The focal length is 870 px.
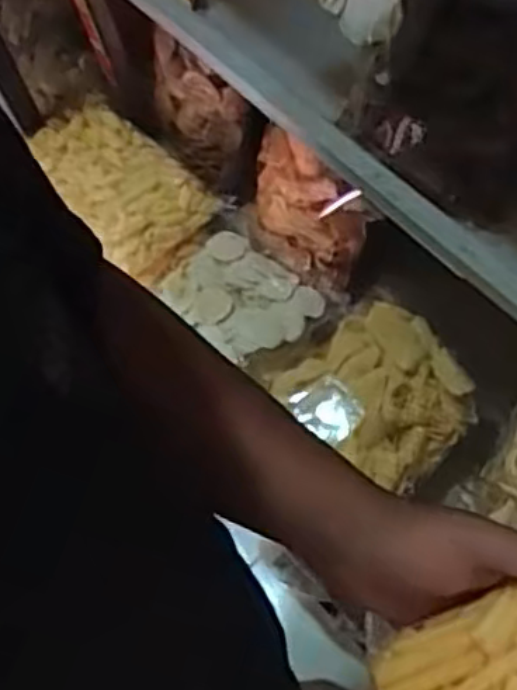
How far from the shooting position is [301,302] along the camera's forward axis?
3.016 feet

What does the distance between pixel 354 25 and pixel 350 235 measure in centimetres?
23.5

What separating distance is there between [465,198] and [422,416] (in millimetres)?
261

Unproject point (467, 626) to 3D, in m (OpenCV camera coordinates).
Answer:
(0.102, 0.135, 0.432)

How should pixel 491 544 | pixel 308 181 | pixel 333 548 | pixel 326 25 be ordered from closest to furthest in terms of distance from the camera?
pixel 491 544 < pixel 333 548 < pixel 326 25 < pixel 308 181

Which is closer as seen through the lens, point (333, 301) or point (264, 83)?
point (264, 83)

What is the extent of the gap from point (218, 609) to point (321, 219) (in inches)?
16.75

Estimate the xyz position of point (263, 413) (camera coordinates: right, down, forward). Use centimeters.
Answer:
(0.3, 3.8, 50.3)

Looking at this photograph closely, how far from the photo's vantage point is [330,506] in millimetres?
472

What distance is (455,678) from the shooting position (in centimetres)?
42.5

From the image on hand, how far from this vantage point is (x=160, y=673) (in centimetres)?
60.1

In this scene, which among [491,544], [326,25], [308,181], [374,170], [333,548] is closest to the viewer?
[491,544]

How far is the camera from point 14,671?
1.990ft

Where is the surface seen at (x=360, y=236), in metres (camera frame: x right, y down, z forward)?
(0.105, -0.112, 0.884)

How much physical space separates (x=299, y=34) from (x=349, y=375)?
322 millimetres

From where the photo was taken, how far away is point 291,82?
2.328ft

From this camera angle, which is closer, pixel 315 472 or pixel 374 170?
pixel 315 472

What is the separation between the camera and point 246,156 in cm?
99.4

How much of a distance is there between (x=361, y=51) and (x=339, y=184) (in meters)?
0.153

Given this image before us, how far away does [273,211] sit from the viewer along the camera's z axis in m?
0.924

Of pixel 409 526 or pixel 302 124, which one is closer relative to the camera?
pixel 409 526

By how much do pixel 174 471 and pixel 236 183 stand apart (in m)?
0.489

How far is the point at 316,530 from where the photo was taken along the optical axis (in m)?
0.475
